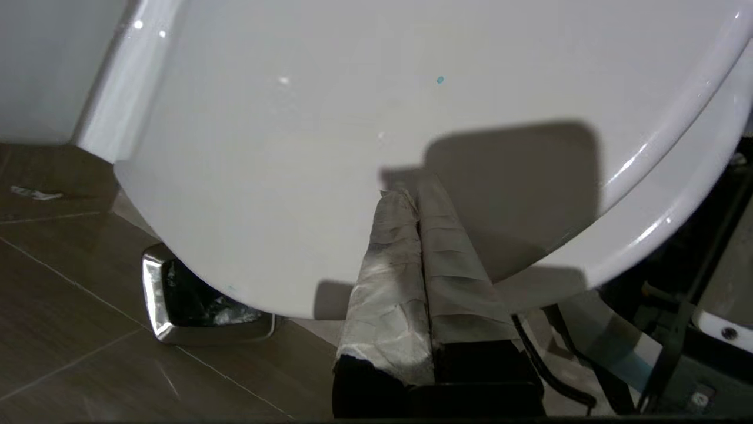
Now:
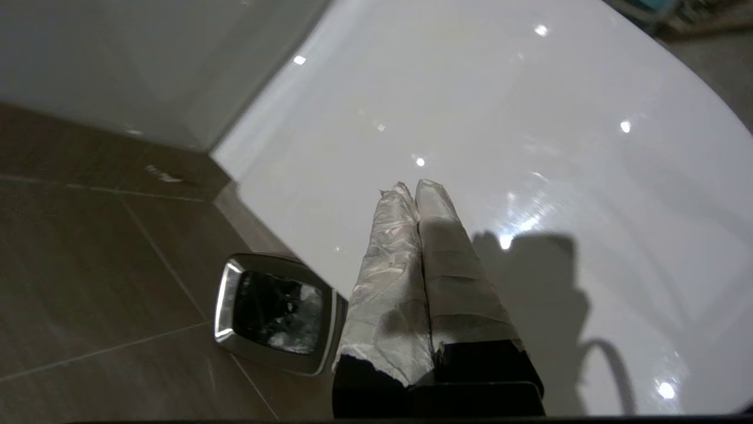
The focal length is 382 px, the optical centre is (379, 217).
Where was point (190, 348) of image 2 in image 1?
[131, 355]
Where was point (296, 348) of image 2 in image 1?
[243, 318]
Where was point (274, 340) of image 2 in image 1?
[219, 319]
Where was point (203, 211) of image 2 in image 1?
[101, 222]
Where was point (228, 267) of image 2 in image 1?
[146, 264]
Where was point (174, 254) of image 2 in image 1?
[81, 272]
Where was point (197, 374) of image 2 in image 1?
[147, 376]
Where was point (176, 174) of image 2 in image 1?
[52, 190]
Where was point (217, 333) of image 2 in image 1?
[157, 331]
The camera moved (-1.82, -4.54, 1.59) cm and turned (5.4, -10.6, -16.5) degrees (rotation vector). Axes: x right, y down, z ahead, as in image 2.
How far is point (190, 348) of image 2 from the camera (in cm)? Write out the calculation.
Match in image 1: (131, 355)
Lens distortion: small
Without the rotation = (131, 355) rotated by (-5.4, 10.6, 16.5) degrees = (185, 318)
Disparity in y = 318 - 348 = -30 px
Pixels from centre = 318 - 217 = 101 px
Depth = (focal length · move down - pixels from centre · move ahead) / disparity = (382 · (-4.54) - 101 · 1.59) / (-30) = (-1734.28 - 160.59) / (-30) = -1894.87 / (-30) = 63.2 cm
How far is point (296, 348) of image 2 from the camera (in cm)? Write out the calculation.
Match in image 1: (243, 318)
Lens distortion: small
Without the rotation = (243, 318) rotated by (-5.4, 10.6, 16.5) degrees = (288, 318)
Disparity in y = 318 - 348 = -30 px
Pixels from centre = 318 - 217 = 101 px
Depth = (focal length · move down - pixels from centre · move ahead) / disparity = (382 · (-4.54) - 101 · 1.59) / (-30) = (-1734.28 - 160.59) / (-30) = -1894.87 / (-30) = 63.2 cm
